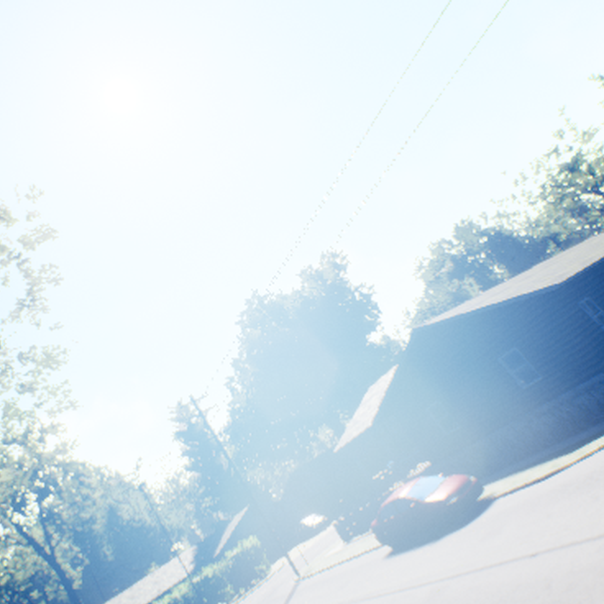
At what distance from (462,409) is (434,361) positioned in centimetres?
249

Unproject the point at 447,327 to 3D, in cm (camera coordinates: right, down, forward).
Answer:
(642, 123, 2448)

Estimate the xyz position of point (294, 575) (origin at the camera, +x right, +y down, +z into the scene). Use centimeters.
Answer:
(-58, 1631, 3087)

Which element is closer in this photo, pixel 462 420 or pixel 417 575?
pixel 417 575

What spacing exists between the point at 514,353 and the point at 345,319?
141ft

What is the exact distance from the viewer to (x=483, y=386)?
24006 mm

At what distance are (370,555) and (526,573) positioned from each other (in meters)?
13.0

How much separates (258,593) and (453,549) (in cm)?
2348

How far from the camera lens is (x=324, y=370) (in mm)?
73719

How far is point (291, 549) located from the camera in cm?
5054

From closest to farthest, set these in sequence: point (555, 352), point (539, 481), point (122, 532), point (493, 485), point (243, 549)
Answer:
point (539, 481) < point (493, 485) < point (555, 352) < point (243, 549) < point (122, 532)

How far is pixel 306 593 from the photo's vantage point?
2304 cm

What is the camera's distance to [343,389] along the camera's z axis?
260 ft

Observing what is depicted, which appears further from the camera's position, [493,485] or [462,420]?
[462,420]

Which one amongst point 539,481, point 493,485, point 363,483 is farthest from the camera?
point 363,483

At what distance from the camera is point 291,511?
56.8 meters

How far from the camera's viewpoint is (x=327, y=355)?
70228 millimetres

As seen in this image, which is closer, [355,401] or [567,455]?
[567,455]

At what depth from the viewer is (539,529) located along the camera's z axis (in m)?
12.2

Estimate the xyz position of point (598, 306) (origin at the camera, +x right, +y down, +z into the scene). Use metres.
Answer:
(12.07, 0.25, 23.00)

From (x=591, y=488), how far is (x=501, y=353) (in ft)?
34.9

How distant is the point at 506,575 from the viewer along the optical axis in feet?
35.7

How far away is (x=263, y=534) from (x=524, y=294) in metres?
43.0
